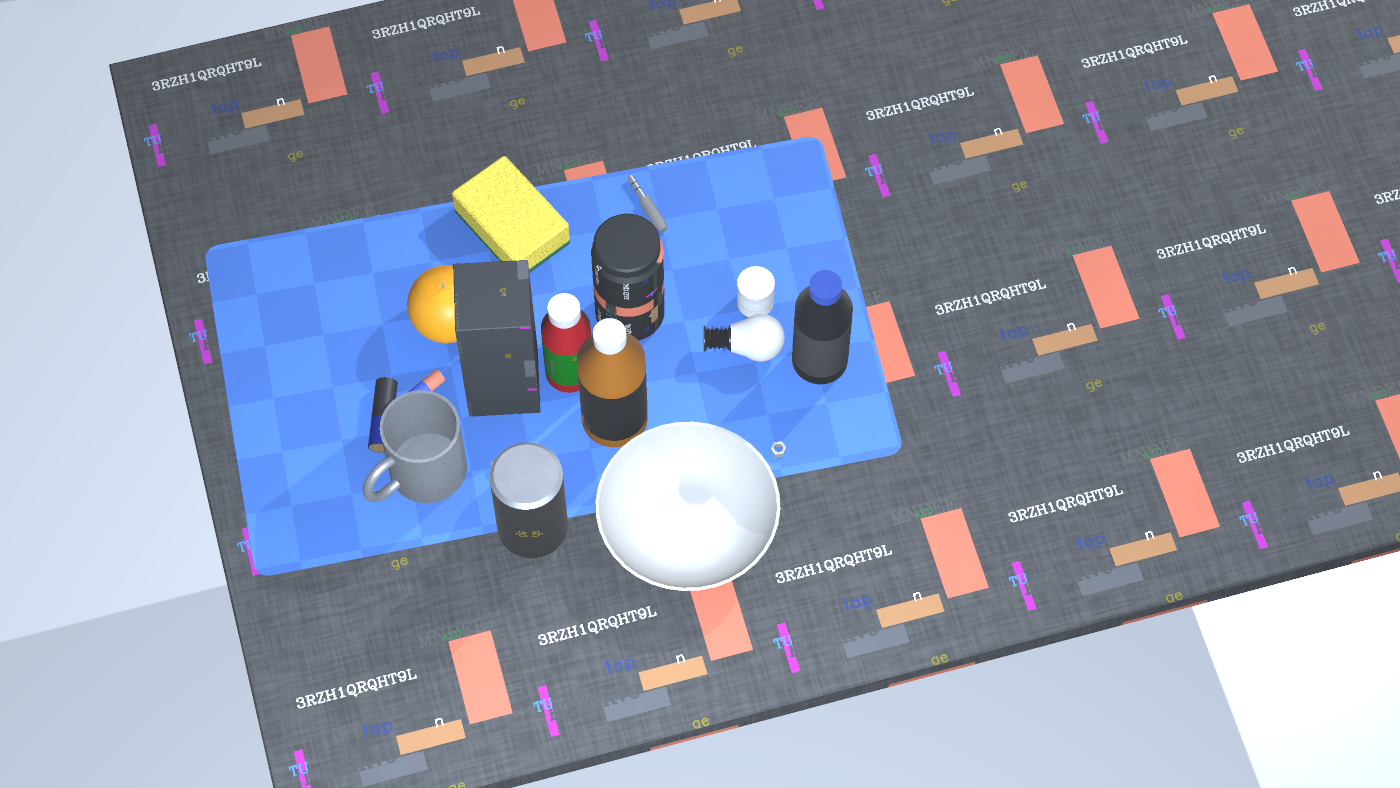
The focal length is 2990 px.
distance from the battery located at (379, 405) to the box located at (496, 337) is roughly 0.6 ft
The distance between the lens and the bottle located at (612, 384) is 8.9 ft.
Measured point to point, the bottle located at (612, 384) and the point at (512, 485) are 0.4 ft apart.
The distance separating the point at (1143, 665) and the point at (474, 218) is roughly 3.9 ft.
